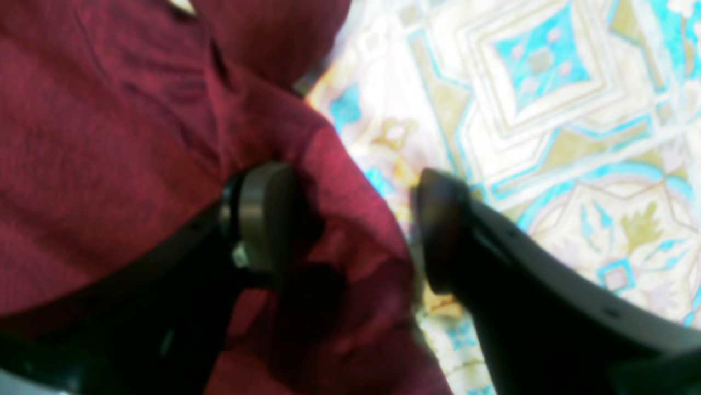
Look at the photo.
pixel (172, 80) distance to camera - 4 inches
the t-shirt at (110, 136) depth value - 5 inches
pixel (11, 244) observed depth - 5 inches
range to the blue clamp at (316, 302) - not in this picture
